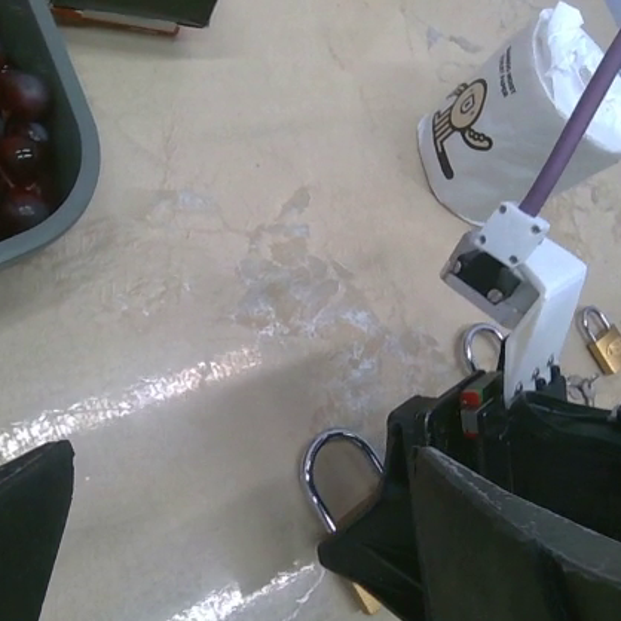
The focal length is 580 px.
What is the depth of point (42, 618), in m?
0.263
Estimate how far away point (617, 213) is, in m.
0.561
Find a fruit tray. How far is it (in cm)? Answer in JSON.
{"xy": [31, 40], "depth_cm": 27.8}
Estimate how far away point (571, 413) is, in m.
0.228
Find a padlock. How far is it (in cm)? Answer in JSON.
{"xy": [606, 342], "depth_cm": 48.6}
